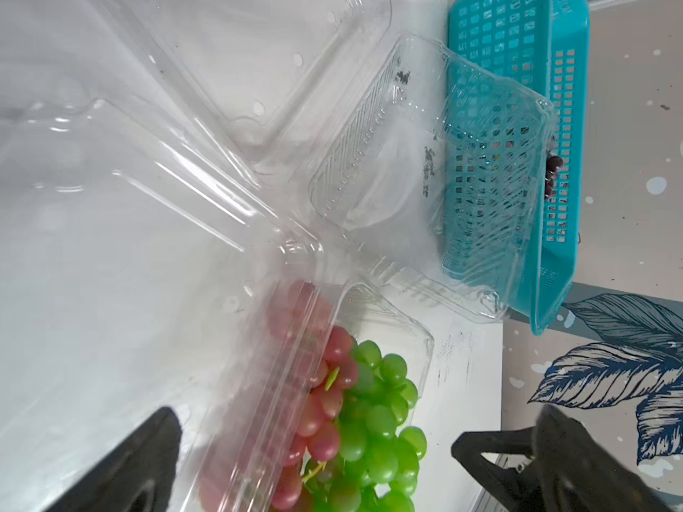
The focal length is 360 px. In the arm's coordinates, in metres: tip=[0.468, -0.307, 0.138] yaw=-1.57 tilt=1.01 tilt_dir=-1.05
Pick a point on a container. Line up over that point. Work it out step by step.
Container: pixel (437, 147)
Spot straight below the gripper: (145, 330)
Offset right in the picture ≈ 0.292 m
Offset up in the picture ≈ 0.109 m
Picture right, in the arm's axes = (cos(yaw), sin(yaw)) = (cos(-1.57), sin(-1.57)) = (0.001, -1.000)
Picture up, in the arm's axes = (-sin(yaw), cos(yaw)) = (1.000, 0.001)
Move = offset right · picture right + offset up · picture up = 0.292 · (0.001, -1.000) + 0.109 · (1.000, 0.001) = (0.109, -0.292) m
Target = tip + move = (0.468, -0.307) + (0.109, -0.292) = (0.577, -0.599) m
Length of the move = √(0.109² + (-0.292)²) = 0.312 m
Lined up to begin with (within 0.02 m)? 0.312 ≥ 0.02, so no
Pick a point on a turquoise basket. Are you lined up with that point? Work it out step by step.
Turquoise basket: pixel (520, 21)
Spot straight below the gripper: (145, 330)
Offset right in the picture ≈ 0.278 m
Offset up in the picture ≈ 0.205 m
Picture right, in the arm's axes = (cos(yaw), sin(yaw)) = (cos(-1.57), sin(-1.57)) = (0.001, -1.000)
Picture up, in the arm's axes = (-sin(yaw), cos(yaw)) = (1.000, 0.001)
Move = offset right · picture right + offset up · picture up = 0.278 · (0.001, -1.000) + 0.205 · (1.000, 0.001) = (0.205, -0.278) m
Target = tip + move = (0.468, -0.307) + (0.205, -0.278) = (0.673, -0.585) m
Length of the move = √(0.205² + (-0.278)²) = 0.345 m
Lined up (within 0.02 m)? 0.345 ≥ 0.02, so no
